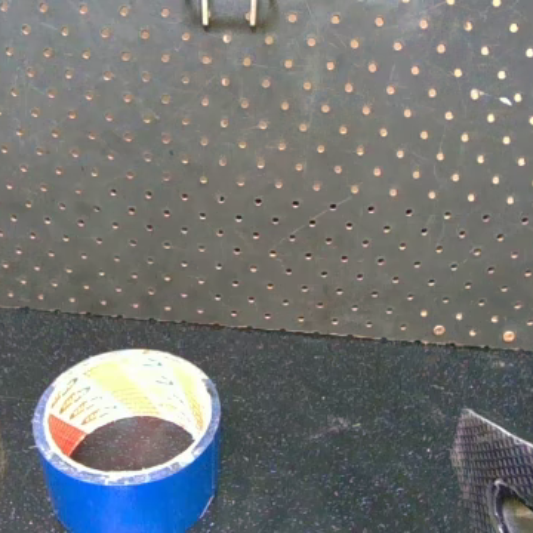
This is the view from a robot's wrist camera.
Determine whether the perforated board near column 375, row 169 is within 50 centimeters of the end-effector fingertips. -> Yes.
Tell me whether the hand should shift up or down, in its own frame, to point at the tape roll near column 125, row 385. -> Down.
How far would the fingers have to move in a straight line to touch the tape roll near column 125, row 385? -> Approximately 0.190 meters.
